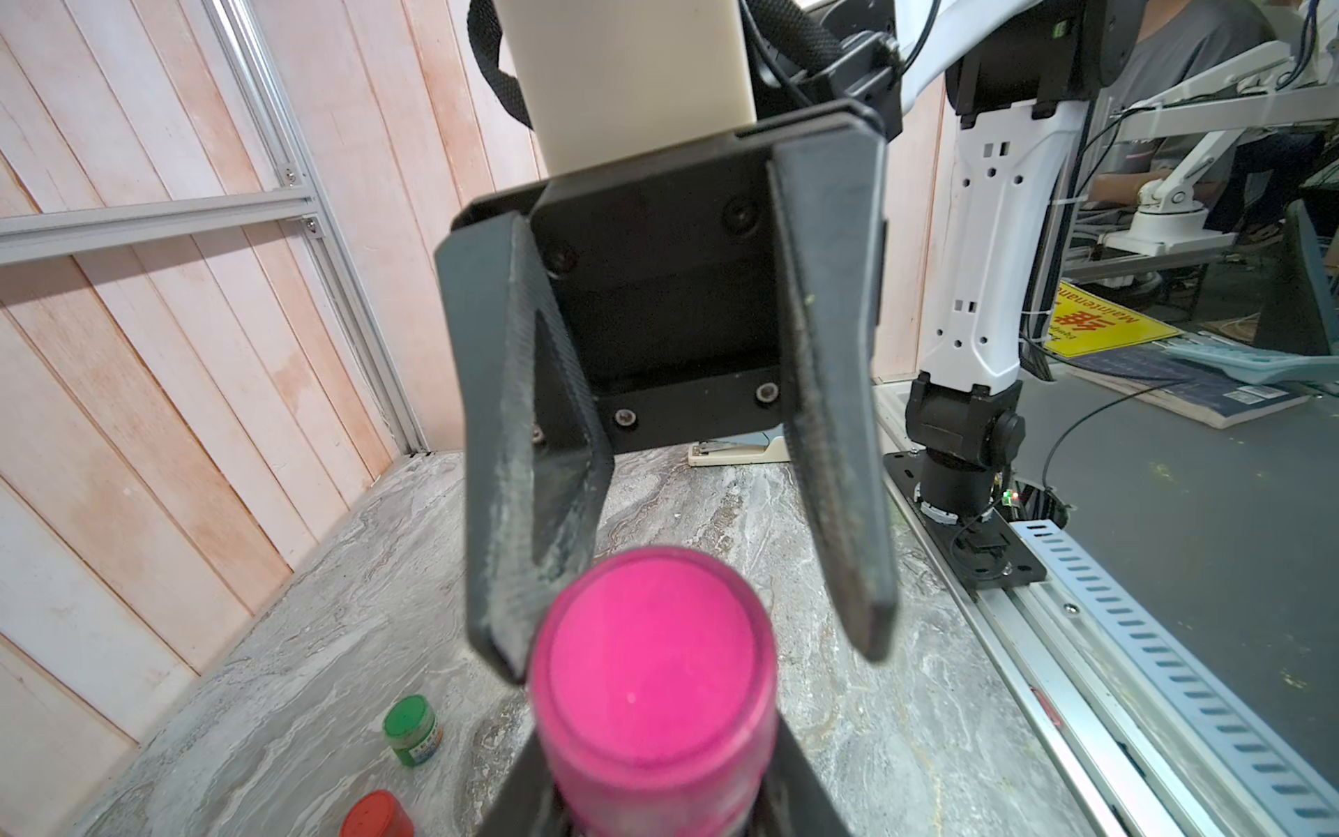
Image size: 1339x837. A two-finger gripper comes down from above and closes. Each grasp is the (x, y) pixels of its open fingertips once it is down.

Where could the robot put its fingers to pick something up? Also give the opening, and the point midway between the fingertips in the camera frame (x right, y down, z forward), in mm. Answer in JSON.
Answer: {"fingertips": [[384, 771], [451, 709]], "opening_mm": 54, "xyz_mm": [-184, 224, 361]}

